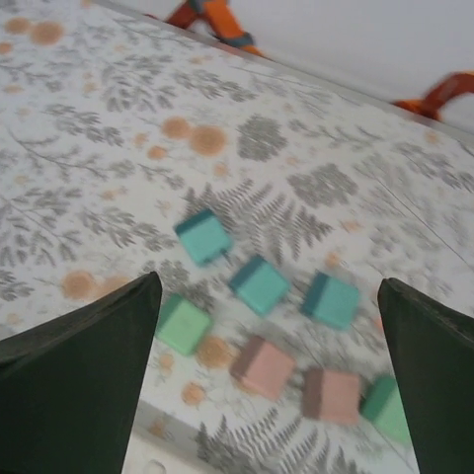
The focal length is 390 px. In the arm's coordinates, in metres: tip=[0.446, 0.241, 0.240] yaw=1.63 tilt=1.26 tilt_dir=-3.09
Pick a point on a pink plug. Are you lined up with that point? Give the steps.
Pink plug: at (267, 365)
Spot straight below the gripper: (266, 347)
Offset right in the picture: about 0.000 m
Offset up in the picture: about -0.015 m
Picture right, in the arm's axes = (cos(yaw), sin(yaw)) = (cos(1.63), sin(1.63)) = (-0.059, 0.998)
Picture up, in the arm's axes = (-sin(yaw), cos(yaw)) = (-0.998, -0.059)
Move = offset right * picture right + offset up * picture up = 0.000 * (-0.059, 0.998) + (-0.015) * (-0.998, -0.059) = (0.015, 0.001) m
New position = tip + move = (0.446, 0.241) + (0.015, 0.001) = (0.461, 0.242) m
Length of the move = sqrt(0.015^2 + 0.001^2) = 0.015 m
Lined up (within 0.02 m)? 0.015 < 0.02, so yes
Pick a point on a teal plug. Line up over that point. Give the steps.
Teal plug: at (259, 285)
Spot straight below the gripper: (266, 347)
Offset right in the picture: about -0.008 m
Offset up in the picture: about 0.055 m
Picture right, in the arm's axes = (cos(yaw), sin(yaw)) = (cos(1.63), sin(1.63)) = (-0.059, 0.998)
Picture up, in the arm's axes = (-sin(yaw), cos(yaw)) = (-0.998, -0.059)
Move = offset right * picture right + offset up * picture up = -0.008 * (-0.059, 0.998) + 0.055 * (-0.998, -0.059) = (-0.054, -0.011) m
New position = tip + move = (0.446, 0.241) + (-0.054, -0.011) = (0.392, 0.230) m
Length of the move = sqrt((-0.054)^2 + (-0.011)^2) = 0.055 m
Lined up already (within 0.02 m)? 0.055 >= 0.02, so no
